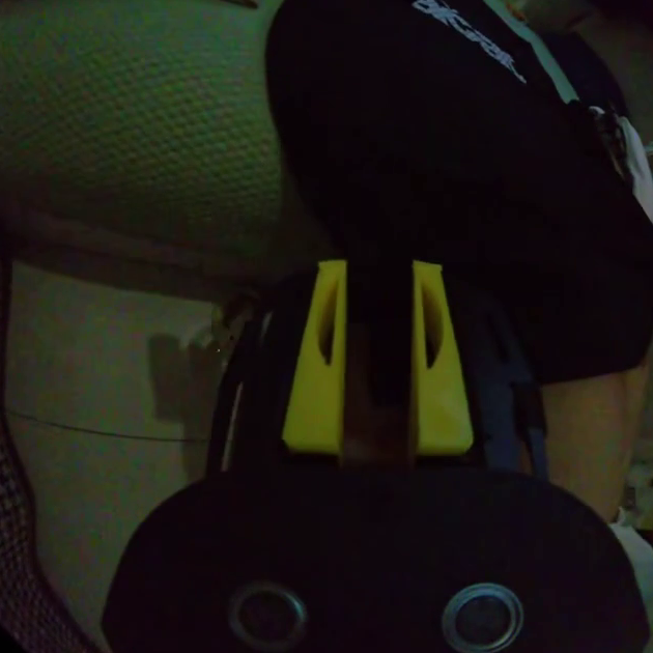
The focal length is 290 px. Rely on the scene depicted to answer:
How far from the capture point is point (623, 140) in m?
0.52

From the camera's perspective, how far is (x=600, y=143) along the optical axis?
604 mm

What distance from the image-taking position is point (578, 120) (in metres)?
0.67

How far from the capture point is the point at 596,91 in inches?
45.24

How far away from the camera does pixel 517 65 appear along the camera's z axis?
1.702 feet

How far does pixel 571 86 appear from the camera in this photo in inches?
49.26
